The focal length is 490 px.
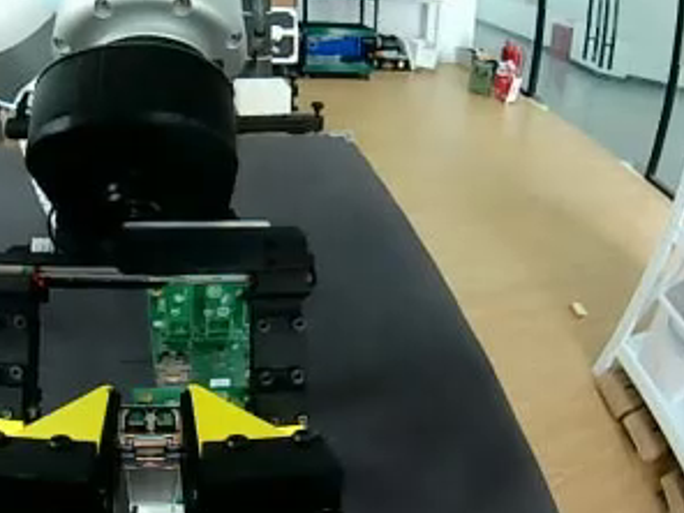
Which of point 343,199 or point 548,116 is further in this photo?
point 548,116

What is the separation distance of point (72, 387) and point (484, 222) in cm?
203.3

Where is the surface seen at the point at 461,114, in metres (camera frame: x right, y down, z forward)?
(0.901, -0.964, 3.344)

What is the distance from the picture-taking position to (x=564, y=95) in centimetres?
378.3

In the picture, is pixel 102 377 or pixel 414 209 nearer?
pixel 102 377

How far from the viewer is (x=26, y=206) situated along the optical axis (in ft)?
1.792

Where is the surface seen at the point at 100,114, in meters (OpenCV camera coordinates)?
(-0.060, -0.036, 0.109)

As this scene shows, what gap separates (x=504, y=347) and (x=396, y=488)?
4.354 ft

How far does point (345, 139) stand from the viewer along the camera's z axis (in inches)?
32.27

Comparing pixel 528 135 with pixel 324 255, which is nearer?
pixel 324 255

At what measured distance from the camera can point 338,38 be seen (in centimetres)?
373.9

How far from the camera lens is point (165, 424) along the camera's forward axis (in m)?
0.107

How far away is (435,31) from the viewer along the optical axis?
435.1 centimetres

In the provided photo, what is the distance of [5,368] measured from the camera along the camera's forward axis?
0.104 m

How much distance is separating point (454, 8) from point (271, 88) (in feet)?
9.078

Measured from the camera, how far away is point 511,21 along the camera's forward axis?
4.070 m

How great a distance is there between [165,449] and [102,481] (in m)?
0.032
